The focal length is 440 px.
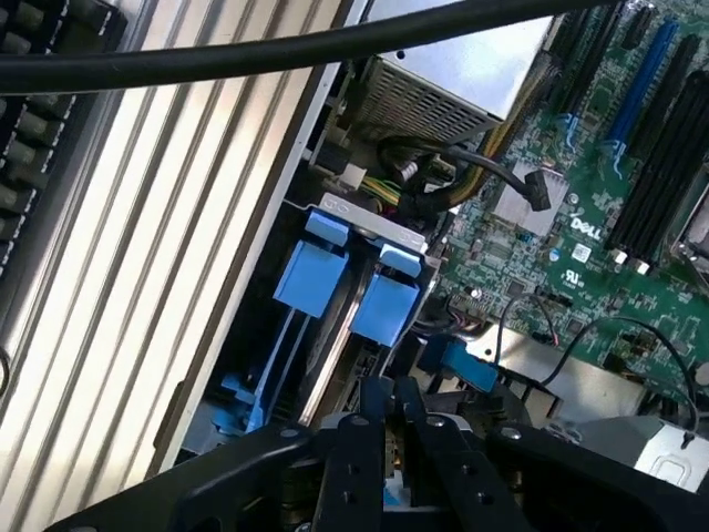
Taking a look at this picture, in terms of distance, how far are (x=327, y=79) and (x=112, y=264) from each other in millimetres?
254

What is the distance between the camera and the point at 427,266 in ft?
0.593

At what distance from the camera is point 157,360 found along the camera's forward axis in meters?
0.344

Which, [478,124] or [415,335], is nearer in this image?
[478,124]

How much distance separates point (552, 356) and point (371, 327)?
9.50 inches

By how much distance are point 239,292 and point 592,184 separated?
0.940 ft

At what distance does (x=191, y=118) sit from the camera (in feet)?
1.027

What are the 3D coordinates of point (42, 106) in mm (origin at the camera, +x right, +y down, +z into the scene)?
(-193, -102, 267)

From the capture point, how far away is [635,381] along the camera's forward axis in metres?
0.349

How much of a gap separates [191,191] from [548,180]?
10.23 inches

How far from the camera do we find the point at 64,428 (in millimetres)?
345

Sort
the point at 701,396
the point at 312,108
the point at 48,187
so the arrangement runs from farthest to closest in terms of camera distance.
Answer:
the point at 701,396
the point at 48,187
the point at 312,108

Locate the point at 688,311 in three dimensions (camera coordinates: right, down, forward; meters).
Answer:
(0.272, 0.033, 0.351)

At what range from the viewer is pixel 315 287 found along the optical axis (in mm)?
176

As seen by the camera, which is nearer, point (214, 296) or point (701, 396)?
point (214, 296)

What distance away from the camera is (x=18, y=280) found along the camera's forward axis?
0.314 meters

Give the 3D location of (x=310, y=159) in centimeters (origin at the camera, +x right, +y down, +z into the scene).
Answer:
(-1.8, -4.6, 17.9)

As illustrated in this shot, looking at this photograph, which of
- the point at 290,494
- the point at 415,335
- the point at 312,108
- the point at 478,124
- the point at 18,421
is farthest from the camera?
the point at 18,421

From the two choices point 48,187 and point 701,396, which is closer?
point 48,187

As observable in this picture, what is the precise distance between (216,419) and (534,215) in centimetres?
24.7

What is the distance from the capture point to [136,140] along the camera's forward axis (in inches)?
12.28

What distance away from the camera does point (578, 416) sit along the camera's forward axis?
1.219 ft

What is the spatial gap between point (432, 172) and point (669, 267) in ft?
0.688
